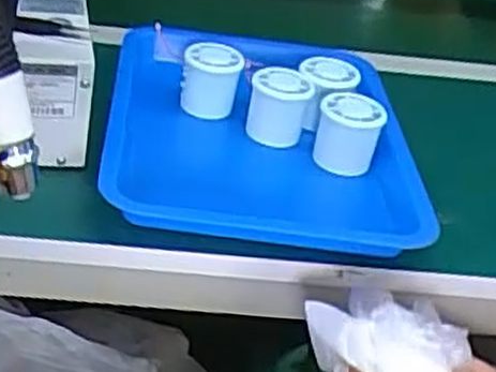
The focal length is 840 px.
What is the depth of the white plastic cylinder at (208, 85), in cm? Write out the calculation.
Opposite edges: (211, 41), (211, 120)
True size ≈ 7.6 cm
Size in pixels = 120 − 41 = 79 px
Depth = focal length × true size / size in pixels = 840 × 7.6 / 79 = 80.8 cm
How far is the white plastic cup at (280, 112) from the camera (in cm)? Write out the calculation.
Opposite edges: (279, 66), (279, 148)
True size ≈ 7.6 cm
Size in pixels = 148 − 66 = 82 px
Depth = focal length × true size / size in pixels = 840 × 7.6 / 82 = 77.9 cm
